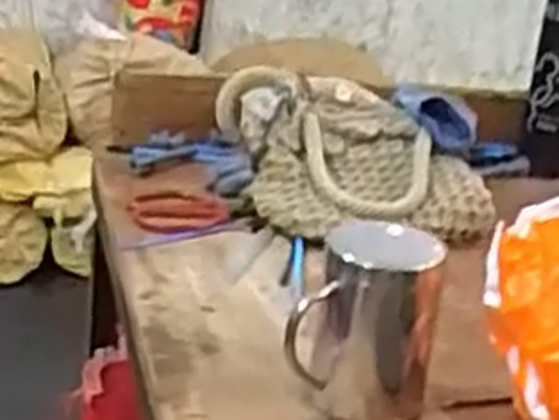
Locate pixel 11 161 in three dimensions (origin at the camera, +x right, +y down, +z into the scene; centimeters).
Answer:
(-55.2, -9.9, 232.2)

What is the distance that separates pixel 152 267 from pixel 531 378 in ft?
1.136

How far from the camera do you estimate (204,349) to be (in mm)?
829

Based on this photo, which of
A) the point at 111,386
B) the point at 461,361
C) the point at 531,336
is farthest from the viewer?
the point at 111,386

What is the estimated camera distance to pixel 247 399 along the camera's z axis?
770 mm

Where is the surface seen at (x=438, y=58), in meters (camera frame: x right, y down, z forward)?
(0.382, -0.366, 2.765)

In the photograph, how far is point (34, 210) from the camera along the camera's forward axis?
2.363 metres

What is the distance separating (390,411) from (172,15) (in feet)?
6.501

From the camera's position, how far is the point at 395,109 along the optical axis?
3.695 ft

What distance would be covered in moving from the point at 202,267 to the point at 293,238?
9.5 cm

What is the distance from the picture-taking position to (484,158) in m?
1.250

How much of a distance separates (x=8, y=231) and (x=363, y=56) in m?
0.915

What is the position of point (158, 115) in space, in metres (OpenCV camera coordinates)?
(-0.125, -0.098, 1.170)

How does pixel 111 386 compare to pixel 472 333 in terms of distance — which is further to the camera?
pixel 111 386

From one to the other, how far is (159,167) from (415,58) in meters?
1.633

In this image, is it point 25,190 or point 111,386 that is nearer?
point 111,386

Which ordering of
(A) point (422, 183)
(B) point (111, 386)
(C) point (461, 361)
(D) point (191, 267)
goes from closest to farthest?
(C) point (461, 361) < (D) point (191, 267) < (A) point (422, 183) < (B) point (111, 386)

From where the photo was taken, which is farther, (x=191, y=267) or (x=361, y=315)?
(x=191, y=267)

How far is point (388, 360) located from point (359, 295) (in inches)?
2.00

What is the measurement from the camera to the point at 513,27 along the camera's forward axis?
2830mm

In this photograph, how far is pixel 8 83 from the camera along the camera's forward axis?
2272mm

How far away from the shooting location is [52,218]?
2.378 metres

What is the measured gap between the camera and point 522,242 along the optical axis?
699 mm
